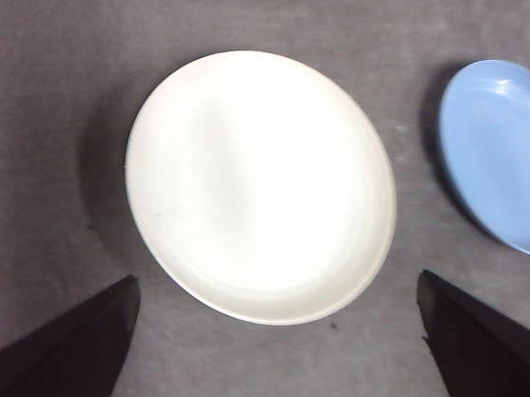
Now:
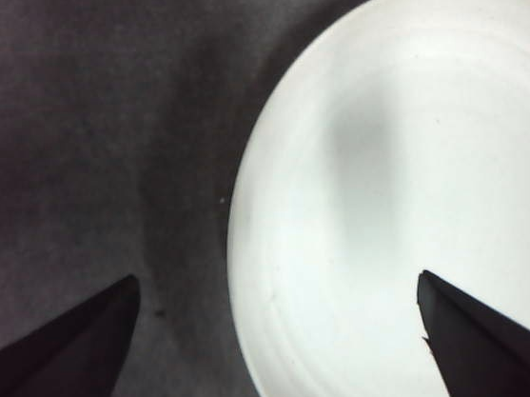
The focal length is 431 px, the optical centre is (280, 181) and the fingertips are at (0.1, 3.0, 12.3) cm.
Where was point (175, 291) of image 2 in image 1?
[100, 215]
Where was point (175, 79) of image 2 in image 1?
[95, 105]
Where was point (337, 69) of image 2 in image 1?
[186, 89]
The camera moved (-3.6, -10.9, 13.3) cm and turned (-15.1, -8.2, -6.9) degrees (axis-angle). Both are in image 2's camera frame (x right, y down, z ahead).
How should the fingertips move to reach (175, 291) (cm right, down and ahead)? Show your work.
In image 1: (100, 215)
Lens distortion: small
Corrected for the turn = (100, 215) rotated by (15.1, 8.2, 6.9) degrees = (170, 84)
Disparity in y = 84 − 291 = -207 px
Pixels from centre = 84 − 181 = -97 px
Depth = (focal length × move down − pixels from centre × move ahead) / disparity = (431 × (-10.9) − (-97) × 13.3) / (-207) = (-4697.9 − (-1290.1)) / (-207) = -3407.8 / (-207) = 16.5 cm
Right of the camera = (x − centre x) × depth / focal length = (175 − 280) × 16.5 / 431 = -4.0 cm
Down from the camera = (y − centre y) × depth / focal length = (291 − 181) × 16.5 / 431 = 4.2 cm
From the fingertips = (right, down, depth) − fingertips = (-4.0, 4.2, 16.5) − (0.1, 3.0, 12.3) = (-4.1, 1.2, 4.2) cm
Would closing now pinch that exact spot? no
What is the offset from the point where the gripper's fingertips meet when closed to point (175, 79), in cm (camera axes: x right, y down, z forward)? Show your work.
In image 1: (95, 105)
Lens distortion: small
Corrected for the turn = (95, 105) rotated by (15.1, 8.2, 6.9) degrees = (169, -33)
Disparity in y = -33 − 79 = -112 px
Pixels from centre = -33 − 181 = -214 px
Depth = (focal length × move down − pixels from centre × move ahead) / disparity = (431 × (-10.9) − (-214) × 13.3) / (-112) = (-4697.9 − (-2846.2)) / (-112) = -1851.7 / (-112) = 16.5 cm
Right of the camera = (x − centre x) × depth / focal length = (175 − 280) × 16.5 / 431 = -4.0 cm
Down from the camera = (y − centre y) × depth / focal length = (79 − 181) × 16.5 / 431 = -3.9 cm
From the fingertips = (right, down, depth) − fingertips = (-4.0, -3.9, 16.5) − (0.1, 3.0, 12.3) = (-4.1, -6.9, 4.2) cm
Would closing now pinch that exact spot? no
